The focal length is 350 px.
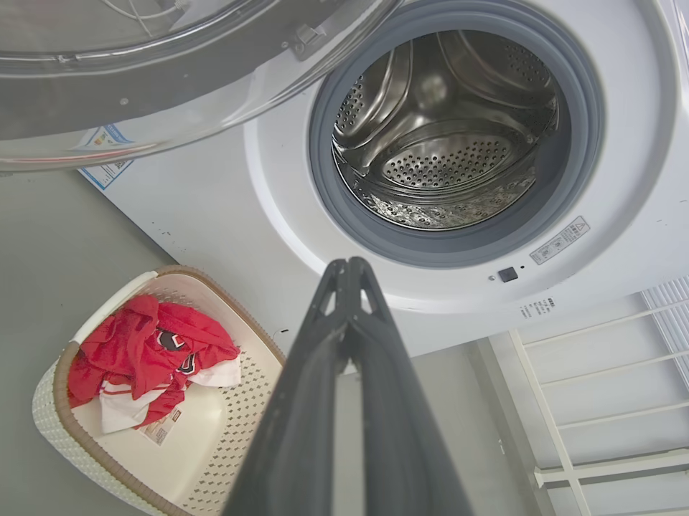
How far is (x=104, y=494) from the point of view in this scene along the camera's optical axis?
1.424 ft

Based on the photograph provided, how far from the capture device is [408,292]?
0.574 m

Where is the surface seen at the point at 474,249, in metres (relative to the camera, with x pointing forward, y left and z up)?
(0.510, -0.189, 0.013)

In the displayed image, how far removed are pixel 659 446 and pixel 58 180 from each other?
92.24 inches

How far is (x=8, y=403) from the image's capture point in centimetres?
39.4

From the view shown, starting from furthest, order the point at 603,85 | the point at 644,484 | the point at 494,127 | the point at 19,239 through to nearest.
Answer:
the point at 644,484 > the point at 494,127 > the point at 19,239 > the point at 603,85

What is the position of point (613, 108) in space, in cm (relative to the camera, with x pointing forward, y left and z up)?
(35.8, -29.0, 16.1)

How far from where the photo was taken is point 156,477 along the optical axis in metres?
0.486

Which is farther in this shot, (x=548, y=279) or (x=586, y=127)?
(x=548, y=279)

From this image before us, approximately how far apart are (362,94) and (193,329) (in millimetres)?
580

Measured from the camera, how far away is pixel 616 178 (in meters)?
0.402

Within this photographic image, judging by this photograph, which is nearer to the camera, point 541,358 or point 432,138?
point 432,138

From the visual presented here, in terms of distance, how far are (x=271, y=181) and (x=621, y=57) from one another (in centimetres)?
42.6

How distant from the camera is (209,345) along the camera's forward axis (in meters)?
0.492

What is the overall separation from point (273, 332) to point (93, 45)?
535 millimetres

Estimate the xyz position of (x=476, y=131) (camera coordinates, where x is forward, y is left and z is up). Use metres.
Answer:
(0.769, -0.296, 0.283)

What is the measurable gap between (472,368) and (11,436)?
1.728 m

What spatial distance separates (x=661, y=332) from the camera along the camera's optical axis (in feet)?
5.130

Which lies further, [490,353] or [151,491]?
[490,353]

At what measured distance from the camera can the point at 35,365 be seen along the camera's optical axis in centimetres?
42.5

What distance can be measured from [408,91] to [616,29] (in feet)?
1.523

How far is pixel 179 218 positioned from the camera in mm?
548

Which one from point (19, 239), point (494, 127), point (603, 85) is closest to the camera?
point (603, 85)
